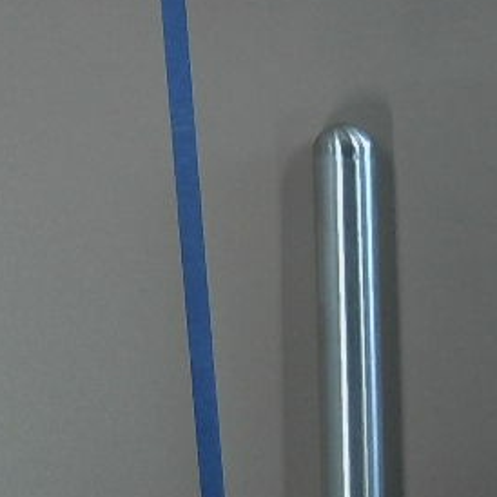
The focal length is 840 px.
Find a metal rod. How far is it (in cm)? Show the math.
Location: (347, 204)
Edge pixels: (322, 346), (379, 344)
Span in pixels = √((379 − 322)² + (346 − 344)²) = 57 px
Actual span ≈ 2.3 cm
Distance = focal length × actual span / span in pixels = 840 × 2.3 / 57 = 33.9 cm
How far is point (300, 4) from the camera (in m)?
0.341
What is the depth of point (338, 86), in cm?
34.4
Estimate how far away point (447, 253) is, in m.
0.350
